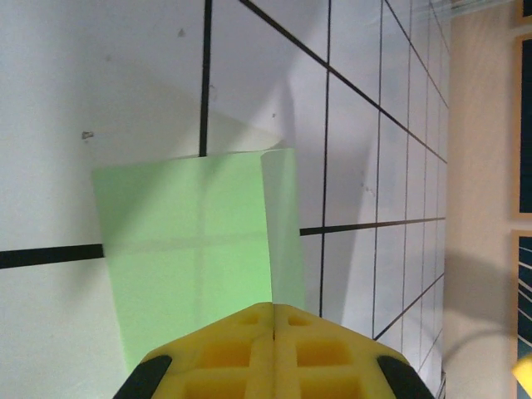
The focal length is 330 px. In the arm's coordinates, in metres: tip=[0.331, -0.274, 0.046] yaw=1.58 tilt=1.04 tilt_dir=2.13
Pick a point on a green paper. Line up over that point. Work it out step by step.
Green paper: at (200, 232)
Where the gripper would land: (190, 301)
Error right in the picture ~ 0.004 m
Error up in the picture ~ 0.024 m
Picture right, in the arm's axes = (cos(yaw), sin(yaw)) = (cos(1.58), sin(1.58)) = (-0.009, 1.000)
Picture up, in the arm's axes = (-sin(yaw), cos(yaw)) = (-1.000, -0.009)
Move = error right * picture right + error up * picture up = 0.004 * (-0.009, 1.000) + 0.024 * (-1.000, -0.009) = (-0.024, 0.004) m
Target = tip + move = (0.331, -0.274) + (-0.024, 0.004) = (0.307, -0.270) m
Distance to move = sqrt((-0.024)**2 + 0.004**2) = 0.024 m
Lined up already (within 0.02 m)? 0.024 >= 0.02, so no
